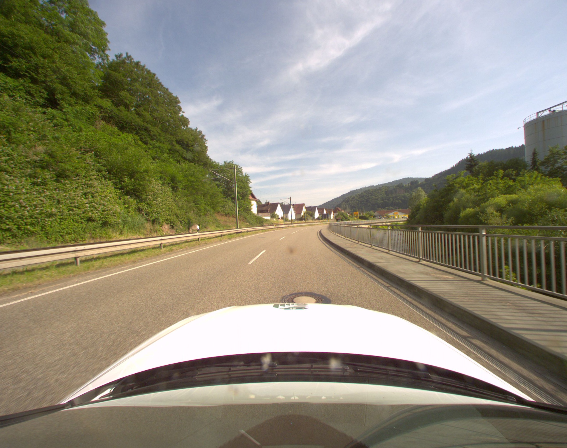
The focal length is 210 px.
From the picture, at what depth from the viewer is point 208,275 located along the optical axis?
20.3ft

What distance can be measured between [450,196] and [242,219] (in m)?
39.7

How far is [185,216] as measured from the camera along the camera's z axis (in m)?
26.1

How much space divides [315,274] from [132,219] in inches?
736

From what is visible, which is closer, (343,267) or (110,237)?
(343,267)

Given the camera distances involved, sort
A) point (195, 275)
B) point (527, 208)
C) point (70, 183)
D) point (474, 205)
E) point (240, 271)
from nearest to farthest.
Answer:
1. point (195, 275)
2. point (240, 271)
3. point (70, 183)
4. point (527, 208)
5. point (474, 205)

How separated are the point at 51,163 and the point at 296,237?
19.0 m

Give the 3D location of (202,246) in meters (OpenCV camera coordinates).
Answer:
(-5.41, 1.51, 13.52)

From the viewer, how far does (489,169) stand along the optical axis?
39496mm

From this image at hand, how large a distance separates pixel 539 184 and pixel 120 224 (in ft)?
149

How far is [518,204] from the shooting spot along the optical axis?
20659 mm

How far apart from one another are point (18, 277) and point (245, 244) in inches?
414

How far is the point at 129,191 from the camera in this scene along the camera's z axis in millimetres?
19779

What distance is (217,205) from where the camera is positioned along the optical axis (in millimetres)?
39089

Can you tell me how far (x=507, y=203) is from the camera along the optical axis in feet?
78.6

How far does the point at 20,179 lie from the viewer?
39.5 feet

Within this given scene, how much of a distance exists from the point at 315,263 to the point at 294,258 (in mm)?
1333

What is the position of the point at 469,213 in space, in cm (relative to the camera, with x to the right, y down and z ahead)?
(2247, -109, 2613)

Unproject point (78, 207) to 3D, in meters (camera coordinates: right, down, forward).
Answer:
(-14.21, -1.04, 14.45)

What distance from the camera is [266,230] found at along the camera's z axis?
35077 millimetres

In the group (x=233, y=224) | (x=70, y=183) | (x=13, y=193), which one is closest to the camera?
(x=13, y=193)

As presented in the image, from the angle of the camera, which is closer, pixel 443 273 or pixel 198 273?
pixel 443 273
